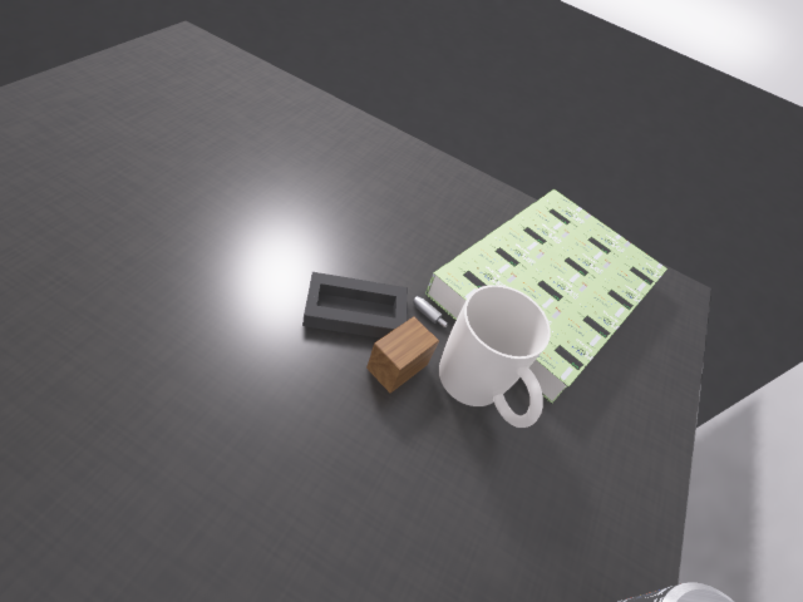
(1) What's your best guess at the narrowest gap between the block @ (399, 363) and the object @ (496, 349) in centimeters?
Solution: 0.8 cm
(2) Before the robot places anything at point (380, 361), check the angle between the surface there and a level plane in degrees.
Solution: 90 deg
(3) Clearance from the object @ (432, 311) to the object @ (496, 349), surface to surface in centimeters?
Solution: 2.2 cm
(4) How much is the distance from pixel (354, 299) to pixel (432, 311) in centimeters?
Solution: 8.0 cm
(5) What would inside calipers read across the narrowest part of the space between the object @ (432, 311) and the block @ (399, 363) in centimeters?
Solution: 3.9 cm
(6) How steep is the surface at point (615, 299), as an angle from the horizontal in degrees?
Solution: 0 deg
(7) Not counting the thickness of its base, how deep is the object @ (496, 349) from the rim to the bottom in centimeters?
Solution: 9.0 cm
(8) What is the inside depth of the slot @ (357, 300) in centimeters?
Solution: 1.5 cm
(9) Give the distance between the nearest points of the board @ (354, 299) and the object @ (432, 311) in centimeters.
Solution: 0.8 cm
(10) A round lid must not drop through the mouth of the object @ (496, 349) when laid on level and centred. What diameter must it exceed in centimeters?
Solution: 7.1 cm
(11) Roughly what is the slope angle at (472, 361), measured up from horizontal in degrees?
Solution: 89 deg
